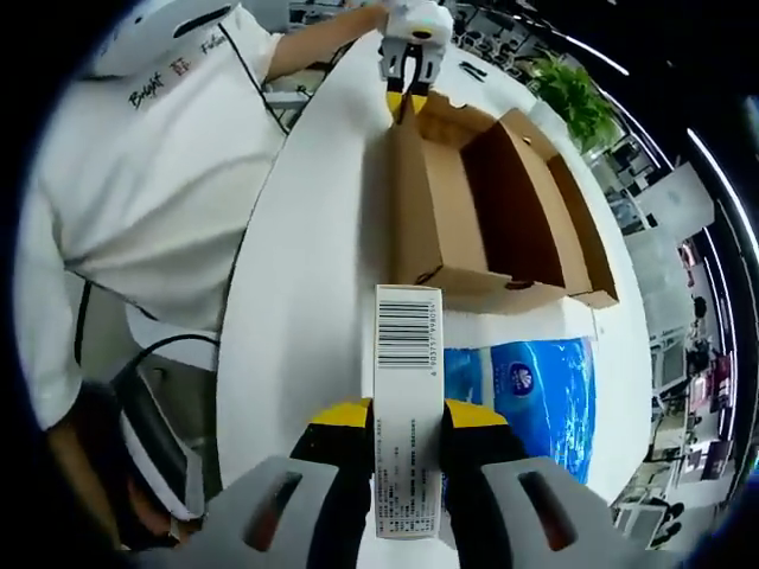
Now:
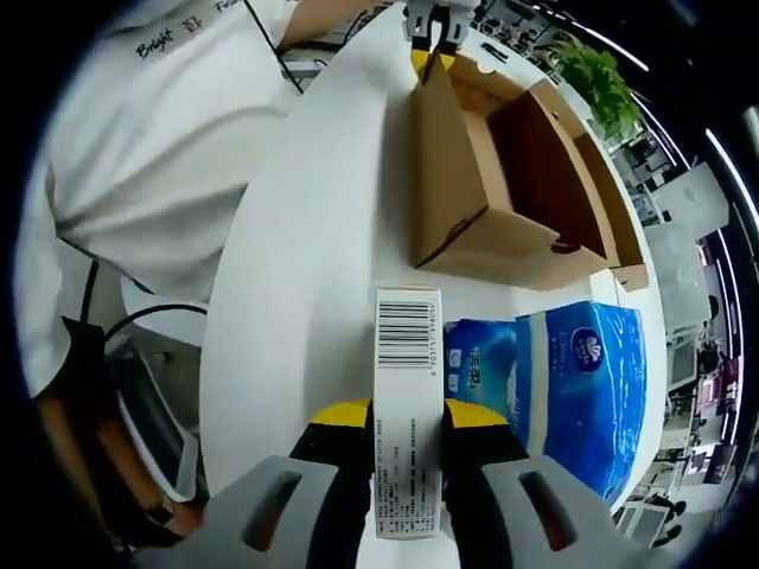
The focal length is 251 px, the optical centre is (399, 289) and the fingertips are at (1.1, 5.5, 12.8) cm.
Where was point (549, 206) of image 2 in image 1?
[519, 234]
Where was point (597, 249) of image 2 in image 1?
[555, 281]
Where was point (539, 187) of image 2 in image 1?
[508, 216]
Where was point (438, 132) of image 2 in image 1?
[409, 180]
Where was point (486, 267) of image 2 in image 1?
[452, 301]
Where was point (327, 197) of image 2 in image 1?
[315, 240]
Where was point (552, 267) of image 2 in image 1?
[513, 298]
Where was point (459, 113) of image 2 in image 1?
[425, 162]
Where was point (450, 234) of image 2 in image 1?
[417, 280]
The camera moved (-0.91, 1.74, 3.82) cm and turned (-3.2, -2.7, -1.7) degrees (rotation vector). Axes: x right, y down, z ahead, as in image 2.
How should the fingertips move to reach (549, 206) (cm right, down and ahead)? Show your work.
Same point in image 1: (519, 234)
Lens distortion: too large to triangulate
Estimated depth ≈ 23.9 cm
Right of the camera ≈ 17.2 cm
Down from the camera ≈ -9.4 cm
Offset = (right, down, depth) - fingertips = (17.2, -9.4, 23.9) - (1.1, 5.5, 12.8) = (16.1, -14.9, 11.1) cm
Would the fingertips close on that exact spot? no
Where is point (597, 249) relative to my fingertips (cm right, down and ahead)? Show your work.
Same point in image 1: (555, 281)
Lens distortion: too large to triangulate
Estimated depth ≈ 18.2 cm
Right of the camera ≈ 18.8 cm
Down from the camera ≈ -3.8 cm
Offset = (right, down, depth) - fingertips = (18.8, -3.8, 18.2) - (1.1, 5.5, 12.8) = (17.7, -9.3, 5.4) cm
Would the fingertips close on that exact spot? no
